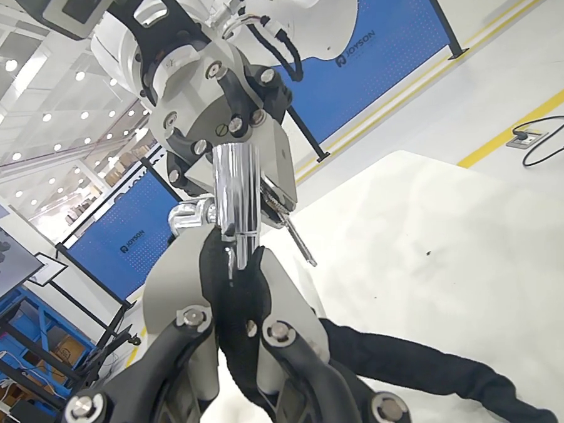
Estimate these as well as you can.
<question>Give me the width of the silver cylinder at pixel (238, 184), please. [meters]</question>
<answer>0.017 meters.</answer>
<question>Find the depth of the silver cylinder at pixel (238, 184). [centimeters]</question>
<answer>11.3 centimeters.</answer>
